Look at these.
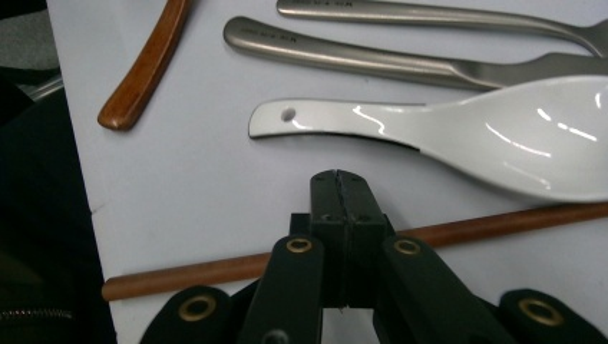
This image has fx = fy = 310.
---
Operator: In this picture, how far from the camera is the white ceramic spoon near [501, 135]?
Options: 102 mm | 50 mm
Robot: 102 mm
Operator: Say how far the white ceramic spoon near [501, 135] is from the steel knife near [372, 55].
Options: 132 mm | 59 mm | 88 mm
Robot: 59 mm
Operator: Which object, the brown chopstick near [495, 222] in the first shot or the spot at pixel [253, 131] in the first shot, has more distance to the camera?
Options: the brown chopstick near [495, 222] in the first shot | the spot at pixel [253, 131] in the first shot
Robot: the spot at pixel [253, 131] in the first shot
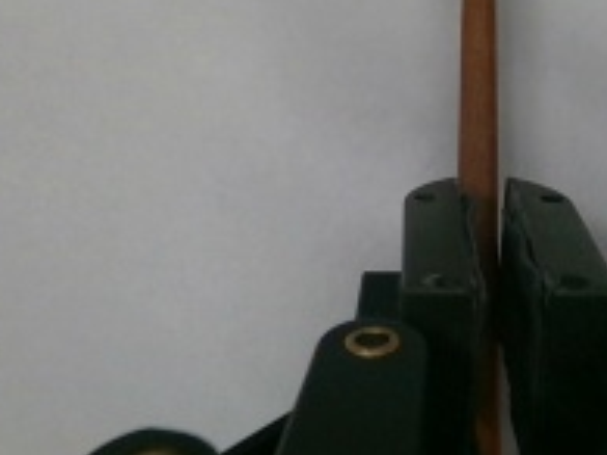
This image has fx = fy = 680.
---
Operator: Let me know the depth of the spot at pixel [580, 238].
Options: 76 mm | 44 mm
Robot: 76 mm
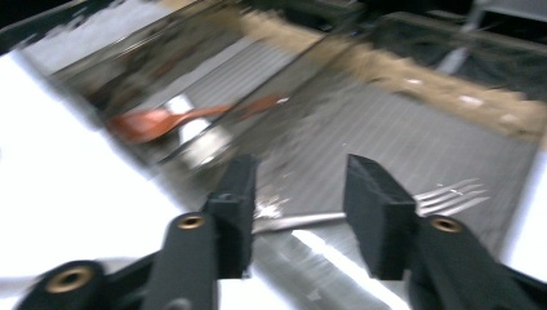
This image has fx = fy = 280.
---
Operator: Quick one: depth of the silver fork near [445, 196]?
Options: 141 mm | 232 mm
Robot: 232 mm
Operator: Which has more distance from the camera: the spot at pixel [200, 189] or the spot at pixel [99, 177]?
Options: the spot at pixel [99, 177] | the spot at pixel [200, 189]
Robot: the spot at pixel [99, 177]
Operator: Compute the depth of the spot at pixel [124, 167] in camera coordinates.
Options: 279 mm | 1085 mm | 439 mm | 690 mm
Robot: 279 mm
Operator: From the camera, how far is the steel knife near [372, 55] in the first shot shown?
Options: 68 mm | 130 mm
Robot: 130 mm
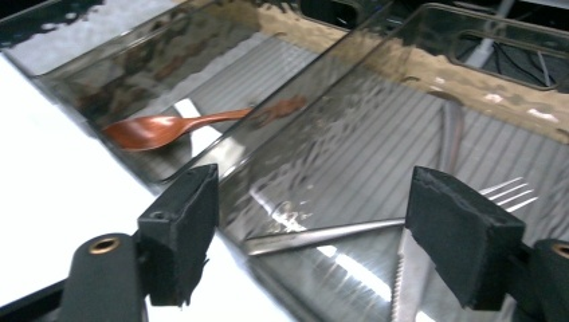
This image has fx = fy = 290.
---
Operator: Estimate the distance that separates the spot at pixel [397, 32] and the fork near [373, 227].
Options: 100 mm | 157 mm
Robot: 157 mm
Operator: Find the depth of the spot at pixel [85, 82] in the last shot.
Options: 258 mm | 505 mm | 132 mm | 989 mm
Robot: 258 mm
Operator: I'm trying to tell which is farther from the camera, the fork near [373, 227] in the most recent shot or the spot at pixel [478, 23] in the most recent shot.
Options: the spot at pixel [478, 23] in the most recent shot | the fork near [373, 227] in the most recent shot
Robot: the spot at pixel [478, 23] in the most recent shot
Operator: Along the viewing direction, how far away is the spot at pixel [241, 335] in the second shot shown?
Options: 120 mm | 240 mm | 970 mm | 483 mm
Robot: 120 mm
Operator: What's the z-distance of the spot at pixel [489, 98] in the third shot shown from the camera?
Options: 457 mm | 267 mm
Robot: 267 mm
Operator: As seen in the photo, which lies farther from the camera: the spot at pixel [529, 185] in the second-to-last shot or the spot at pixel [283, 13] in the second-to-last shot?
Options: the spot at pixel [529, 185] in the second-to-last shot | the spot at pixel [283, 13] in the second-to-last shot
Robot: the spot at pixel [283, 13] in the second-to-last shot
